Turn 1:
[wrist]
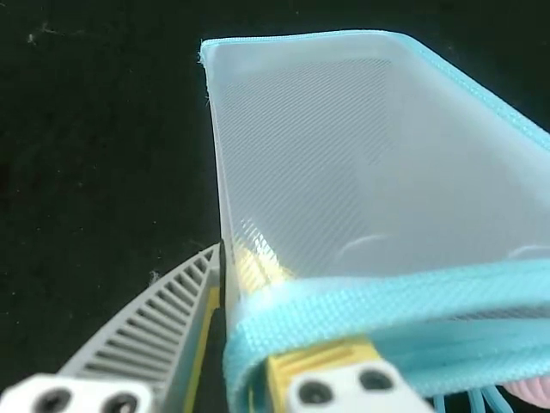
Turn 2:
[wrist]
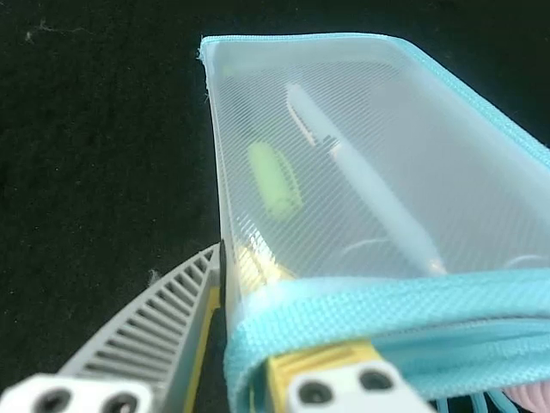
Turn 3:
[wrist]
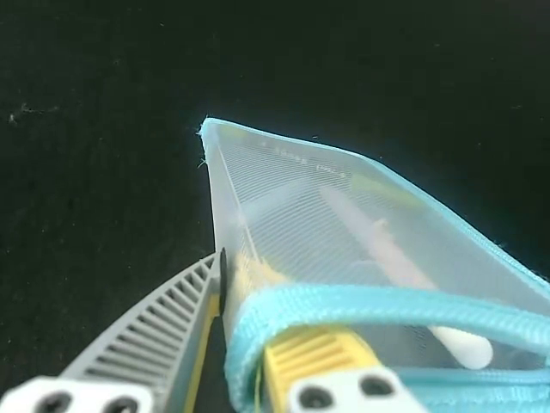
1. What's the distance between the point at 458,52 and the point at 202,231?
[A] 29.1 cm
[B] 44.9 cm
A
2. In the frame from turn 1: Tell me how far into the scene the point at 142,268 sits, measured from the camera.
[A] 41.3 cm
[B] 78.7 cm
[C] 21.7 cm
C
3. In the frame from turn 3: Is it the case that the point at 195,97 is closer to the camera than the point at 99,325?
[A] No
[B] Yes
A
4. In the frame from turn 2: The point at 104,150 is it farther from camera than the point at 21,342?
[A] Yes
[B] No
A
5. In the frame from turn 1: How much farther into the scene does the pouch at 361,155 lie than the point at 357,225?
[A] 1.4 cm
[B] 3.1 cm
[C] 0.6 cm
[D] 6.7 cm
B
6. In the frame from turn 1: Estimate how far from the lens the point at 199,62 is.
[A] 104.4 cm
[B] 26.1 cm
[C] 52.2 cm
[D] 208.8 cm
B
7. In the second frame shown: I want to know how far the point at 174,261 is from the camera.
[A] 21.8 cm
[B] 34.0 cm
A
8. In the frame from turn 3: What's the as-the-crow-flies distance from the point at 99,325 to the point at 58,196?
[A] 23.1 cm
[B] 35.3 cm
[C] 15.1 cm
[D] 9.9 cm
D
